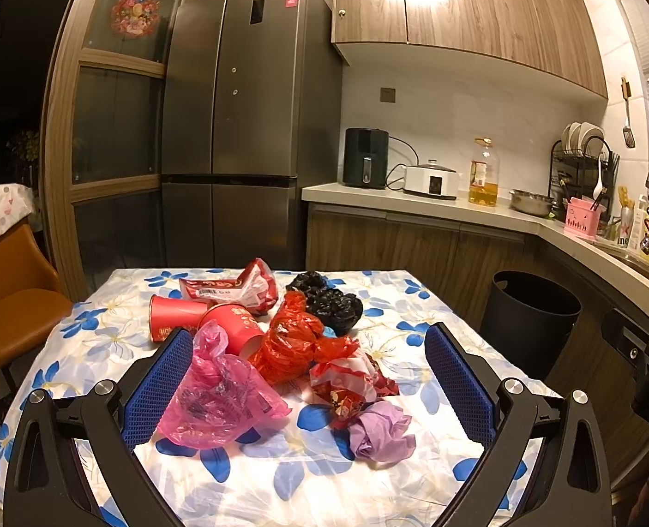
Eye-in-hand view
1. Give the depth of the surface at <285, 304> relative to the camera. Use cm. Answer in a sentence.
Seen from the camera, the surface at <285, 304> lies at a depth of 35.0 centimeters.
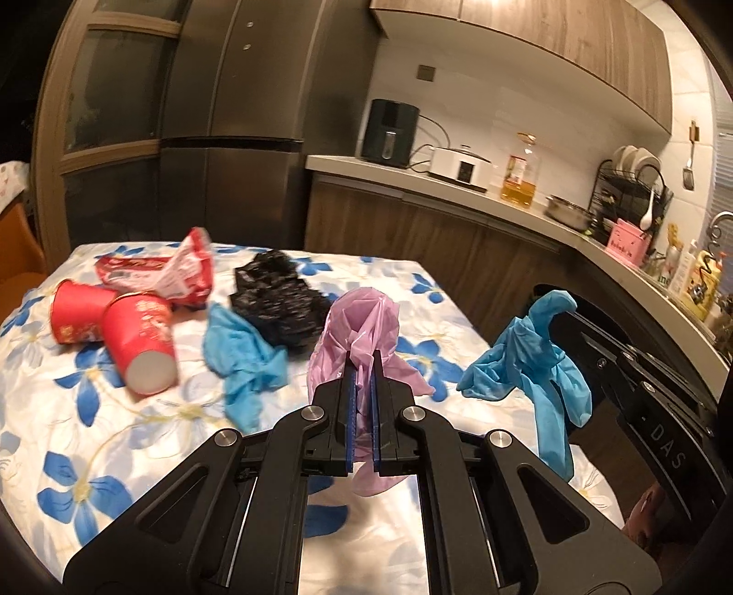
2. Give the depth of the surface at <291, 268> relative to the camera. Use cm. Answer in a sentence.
Seen from the camera, the surface at <291, 268> lies at a depth of 34.5 centimeters.
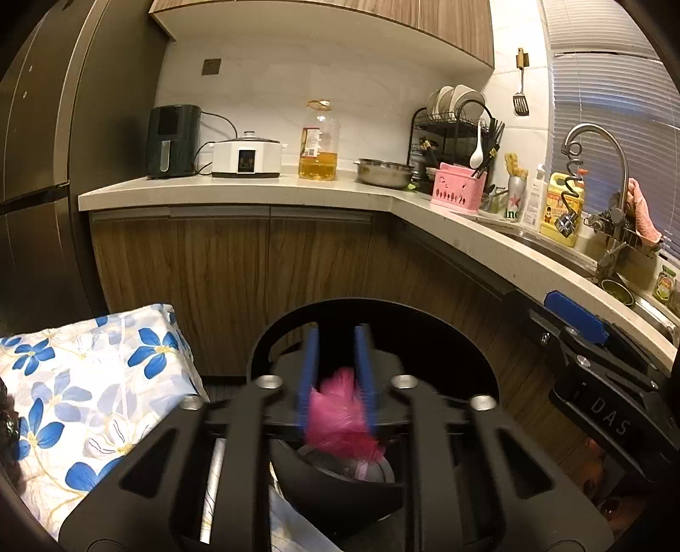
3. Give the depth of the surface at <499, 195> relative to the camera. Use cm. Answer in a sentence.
Seen from the camera, the surface at <499, 195> lies at a depth of 88.7 centimeters.
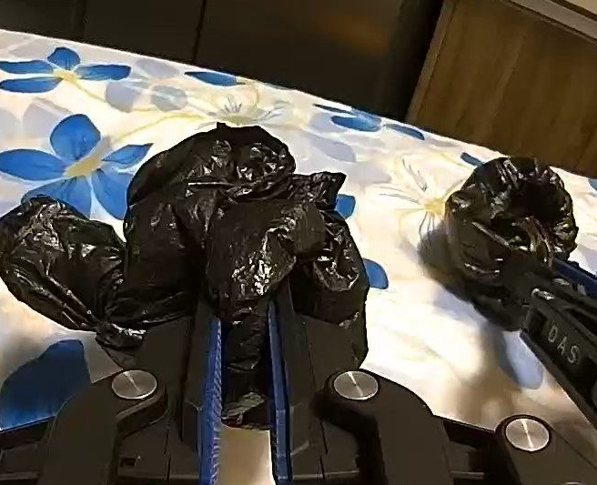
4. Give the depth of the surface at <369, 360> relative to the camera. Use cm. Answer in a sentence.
Seen from the camera, the surface at <369, 360> lies at a depth of 23.0 centimeters.
